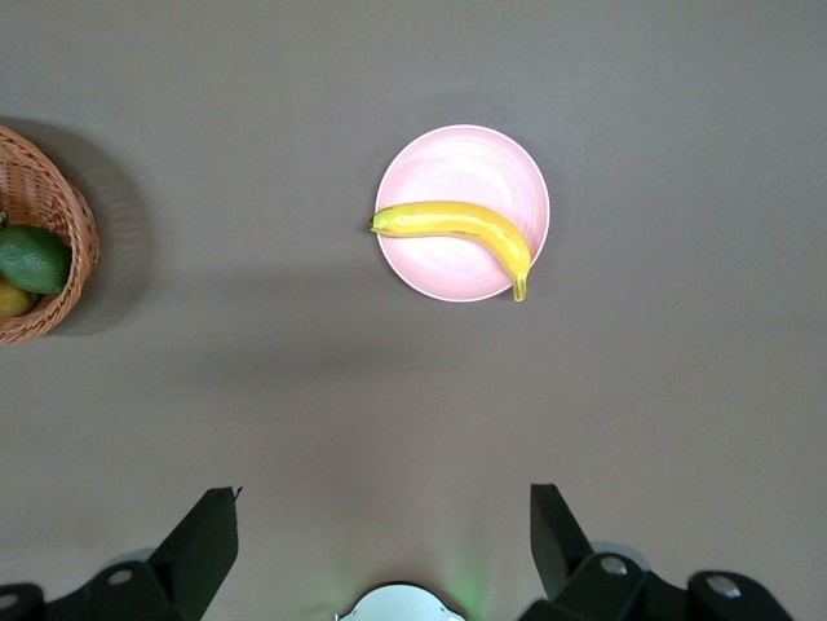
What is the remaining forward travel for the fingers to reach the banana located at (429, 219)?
15.7 in

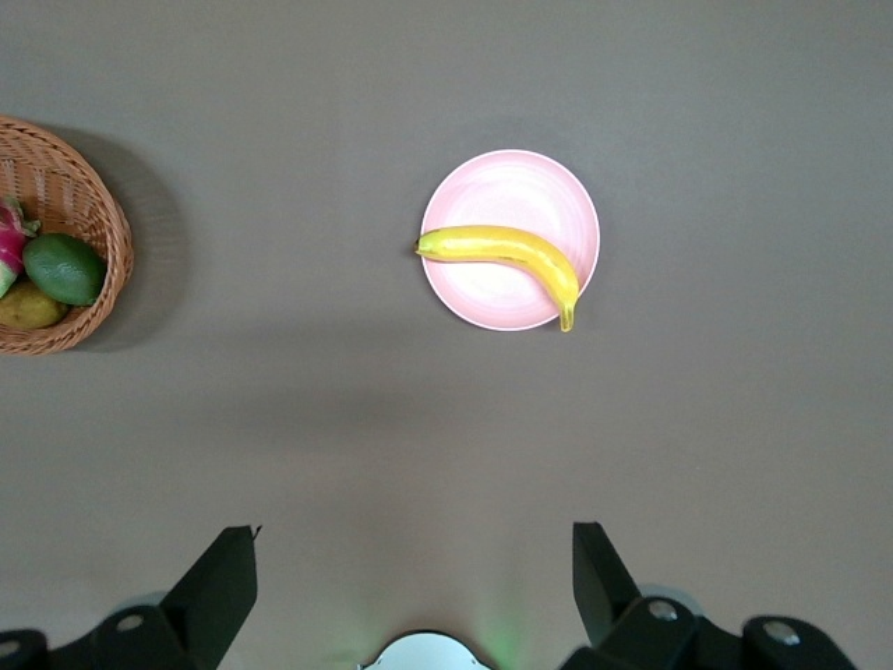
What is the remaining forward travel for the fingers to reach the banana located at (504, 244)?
16.9 in

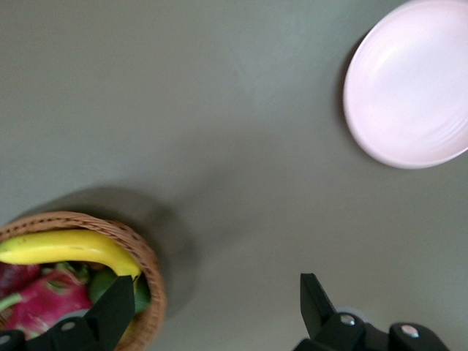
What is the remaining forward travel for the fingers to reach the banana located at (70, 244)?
8.1 in

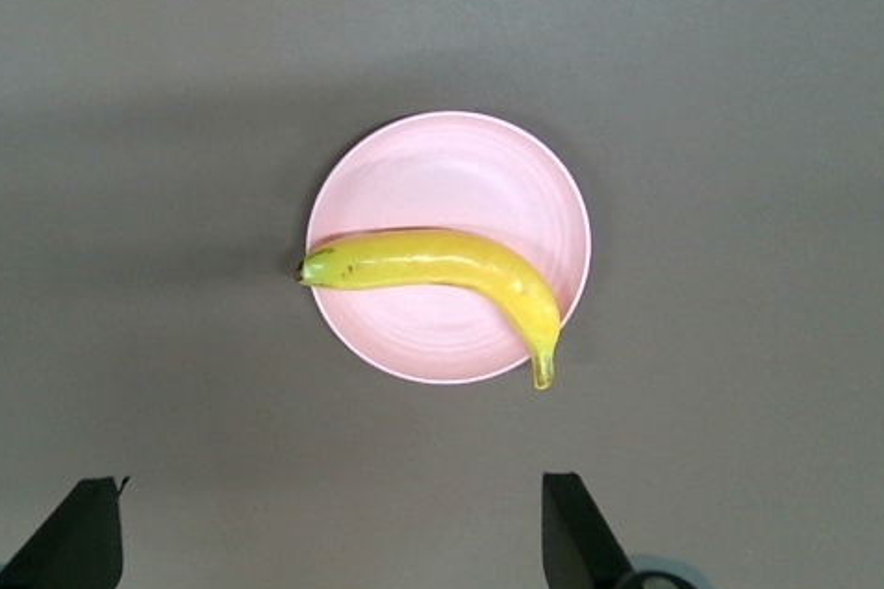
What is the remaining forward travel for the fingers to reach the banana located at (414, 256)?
12.6 in

